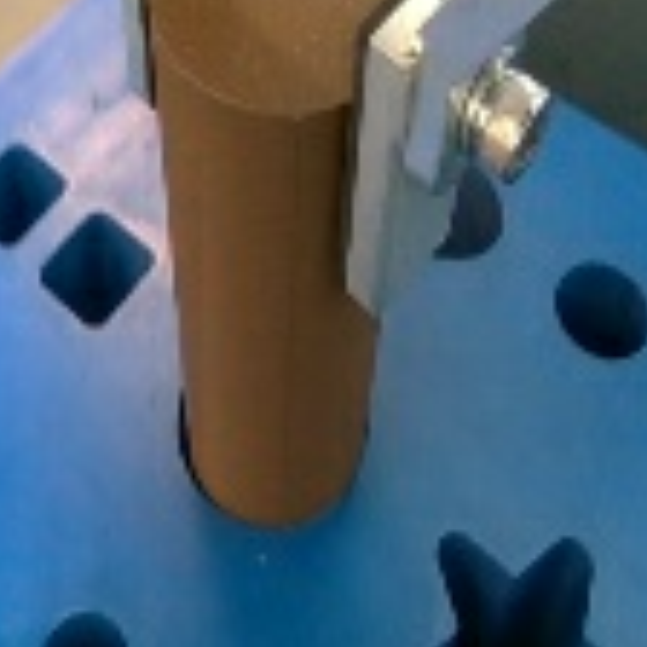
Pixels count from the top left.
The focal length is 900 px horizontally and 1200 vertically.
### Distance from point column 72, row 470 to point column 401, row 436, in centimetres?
7.3

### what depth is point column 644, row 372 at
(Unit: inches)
8.4

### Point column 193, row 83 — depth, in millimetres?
119

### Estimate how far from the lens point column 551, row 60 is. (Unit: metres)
0.317

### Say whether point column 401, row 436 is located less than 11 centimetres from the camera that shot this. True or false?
False.

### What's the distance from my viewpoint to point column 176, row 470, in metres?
0.197

